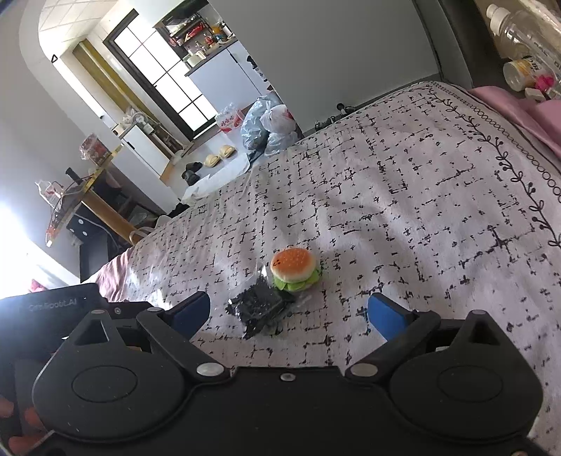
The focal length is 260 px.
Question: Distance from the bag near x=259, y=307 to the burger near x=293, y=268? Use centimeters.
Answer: 5.4 cm

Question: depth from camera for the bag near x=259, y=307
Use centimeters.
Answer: 26.3 cm

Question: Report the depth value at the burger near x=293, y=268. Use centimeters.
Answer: 26.9 cm

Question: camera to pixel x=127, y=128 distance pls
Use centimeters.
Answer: 235.6 cm

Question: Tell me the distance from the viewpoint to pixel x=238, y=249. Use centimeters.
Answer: 39.3 cm

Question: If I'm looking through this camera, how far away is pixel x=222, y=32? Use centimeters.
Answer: 205.0 cm

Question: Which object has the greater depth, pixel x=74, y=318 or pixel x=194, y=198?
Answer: Pixel x=194, y=198

